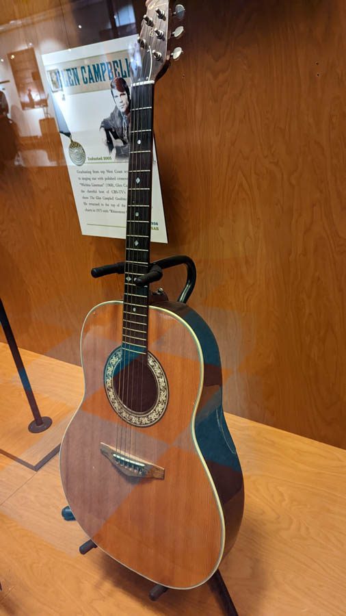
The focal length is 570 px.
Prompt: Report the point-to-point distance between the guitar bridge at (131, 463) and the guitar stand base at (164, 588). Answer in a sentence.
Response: The straight-line distance between the guitar bridge at (131, 463) and the guitar stand base at (164, 588) is 25.6 cm.

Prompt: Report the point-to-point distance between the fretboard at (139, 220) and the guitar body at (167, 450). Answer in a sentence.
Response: The straight-line distance between the fretboard at (139, 220) and the guitar body at (167, 450) is 43.1 cm.

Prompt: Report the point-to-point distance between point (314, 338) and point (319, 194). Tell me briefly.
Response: The straight-line distance between point (314, 338) and point (319, 194) is 33.9 cm.

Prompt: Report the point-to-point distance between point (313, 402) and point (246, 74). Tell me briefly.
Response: The straight-line distance between point (313, 402) and point (246, 74) is 77.1 cm.

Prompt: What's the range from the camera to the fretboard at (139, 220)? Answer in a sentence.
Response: The camera is separated from the fretboard at (139, 220) by 107.3 cm.

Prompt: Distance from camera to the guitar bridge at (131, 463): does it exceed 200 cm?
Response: no

